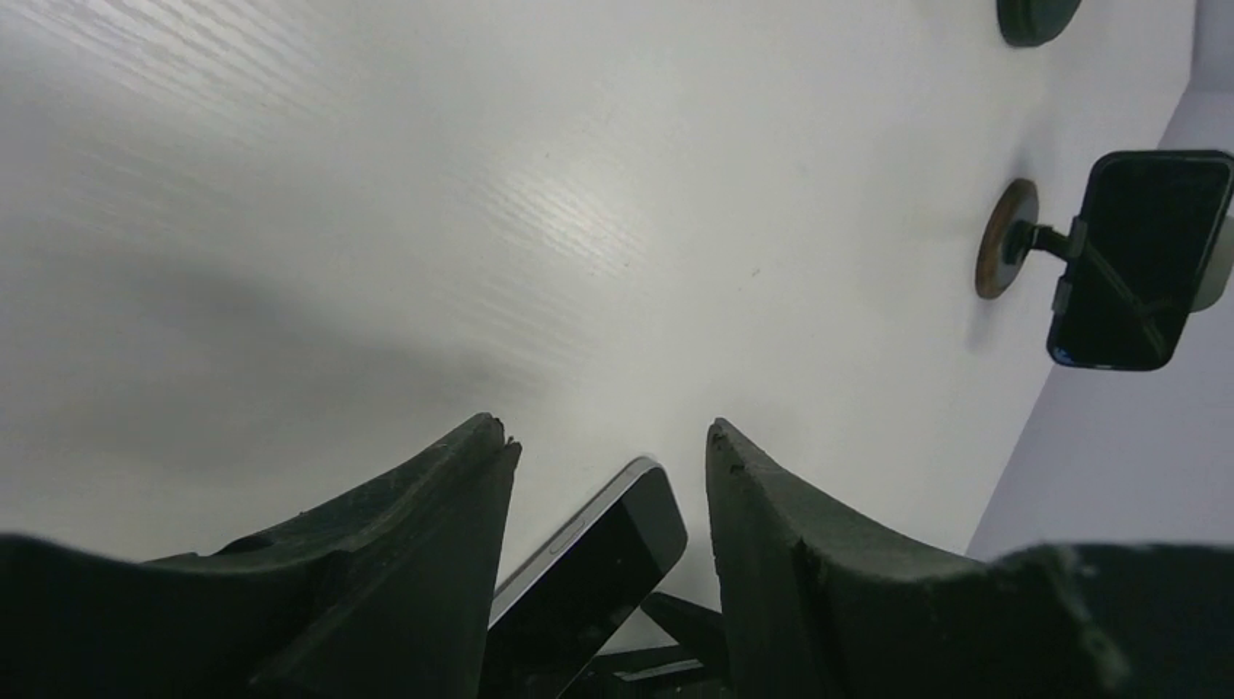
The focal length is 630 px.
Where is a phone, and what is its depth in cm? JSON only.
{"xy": [1154, 207], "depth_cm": 39.7}
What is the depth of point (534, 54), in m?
0.177
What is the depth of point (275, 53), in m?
0.136
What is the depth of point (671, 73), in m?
0.212
